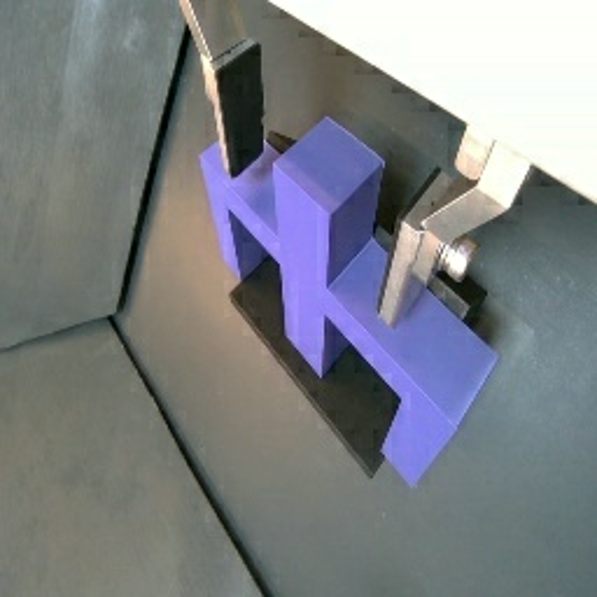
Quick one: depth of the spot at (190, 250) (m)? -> 0.314 metres
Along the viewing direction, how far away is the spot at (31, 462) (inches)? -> 13.3 inches
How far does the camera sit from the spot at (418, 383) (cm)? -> 13.4 centimetres
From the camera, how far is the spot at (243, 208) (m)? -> 0.181 metres
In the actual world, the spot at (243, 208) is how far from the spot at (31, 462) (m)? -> 0.308 metres
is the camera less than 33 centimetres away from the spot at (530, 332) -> Yes
